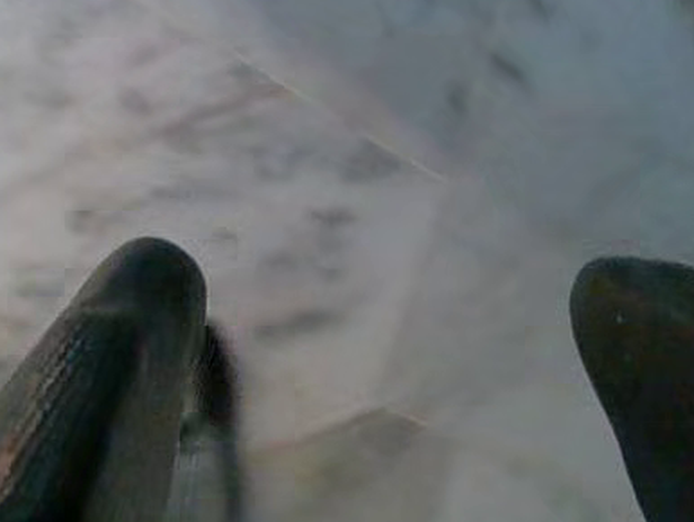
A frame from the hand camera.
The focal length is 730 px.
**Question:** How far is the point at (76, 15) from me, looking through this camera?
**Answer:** around 63.0 centimetres

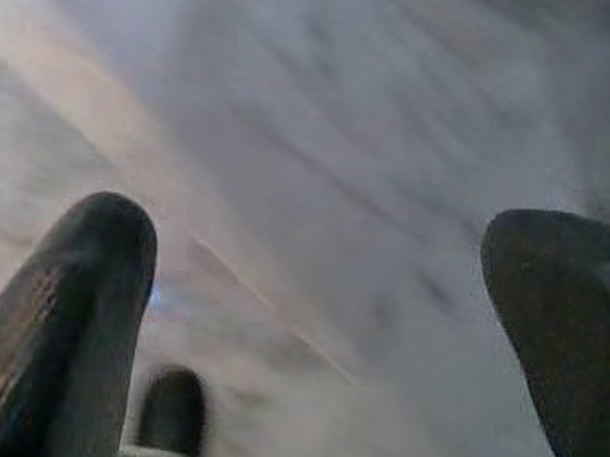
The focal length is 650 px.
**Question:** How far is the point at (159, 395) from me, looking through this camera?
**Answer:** around 61.8 centimetres

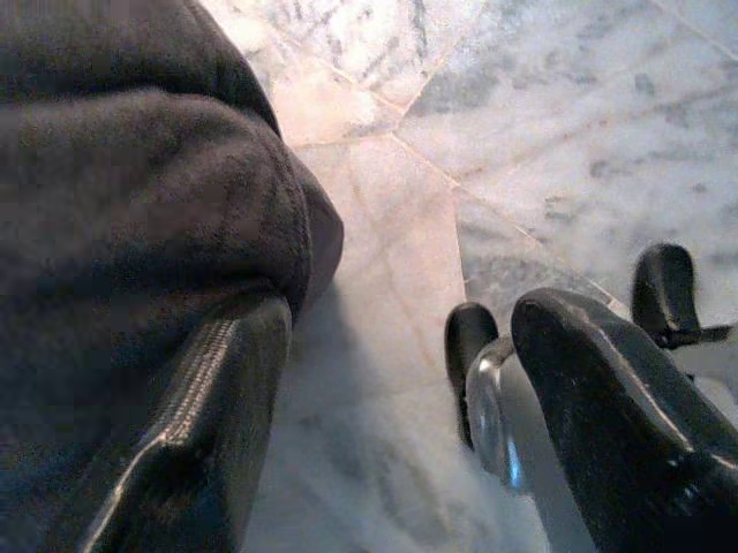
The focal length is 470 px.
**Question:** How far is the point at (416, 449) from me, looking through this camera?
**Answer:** around 62.6 centimetres

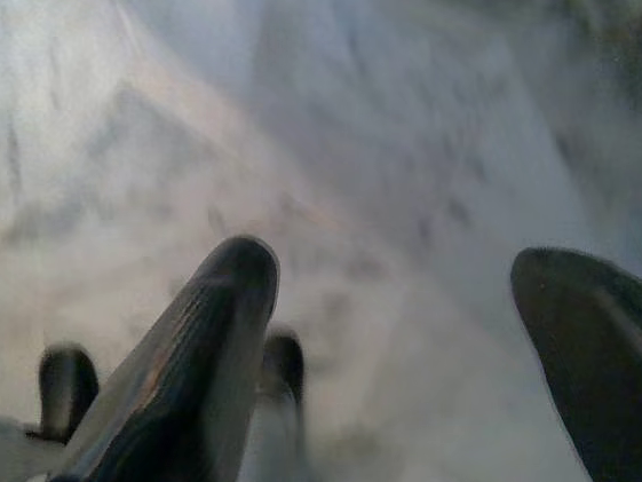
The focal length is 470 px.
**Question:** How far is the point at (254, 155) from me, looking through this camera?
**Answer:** around 64.9 centimetres

